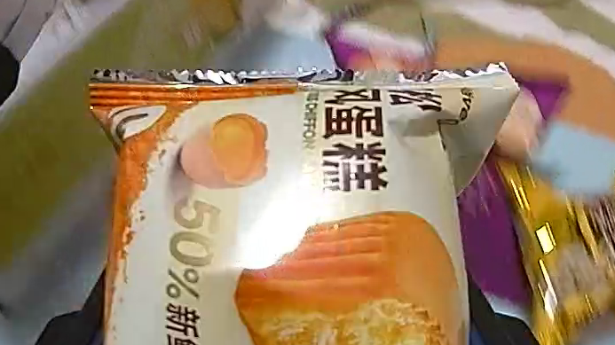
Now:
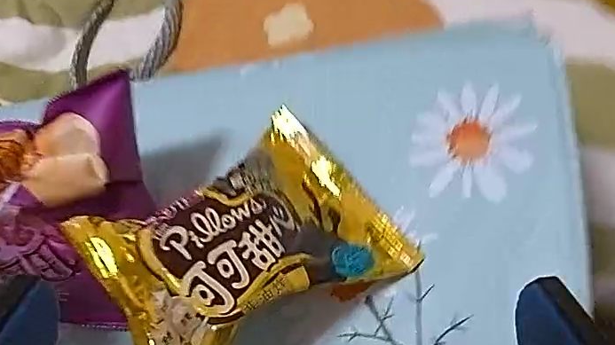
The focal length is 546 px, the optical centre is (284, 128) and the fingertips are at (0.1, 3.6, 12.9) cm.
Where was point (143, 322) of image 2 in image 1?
[542, 264]
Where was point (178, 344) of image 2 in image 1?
[573, 293]
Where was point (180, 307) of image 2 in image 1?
[590, 264]
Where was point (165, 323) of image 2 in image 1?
[570, 272]
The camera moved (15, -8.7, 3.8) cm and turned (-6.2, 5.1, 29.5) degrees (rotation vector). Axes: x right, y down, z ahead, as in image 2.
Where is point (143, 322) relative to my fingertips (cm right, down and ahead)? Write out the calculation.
In image 1: (542, 264)
Lens distortion: too large to triangulate
Estimated depth ~ 17.2 cm
Right of the camera ~ -4.8 cm
Down from the camera ~ 6.6 cm
From the fingertips = (right, down, depth) - fingertips = (-4.8, 6.6, 17.2) - (0.1, 3.6, 12.9) = (-4.9, 3.0, 4.3) cm
Between the fingers? no
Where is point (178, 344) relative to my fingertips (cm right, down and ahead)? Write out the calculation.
In image 1: (573, 293)
Lens distortion: too large to triangulate
Estimated depth ~ 16.6 cm
Right of the camera ~ -3.4 cm
Down from the camera ~ 7.0 cm
From the fingertips = (right, down, depth) - fingertips = (-3.4, 7.0, 16.6) - (0.1, 3.6, 12.9) = (-3.5, 3.4, 3.7) cm
Between the fingers? no
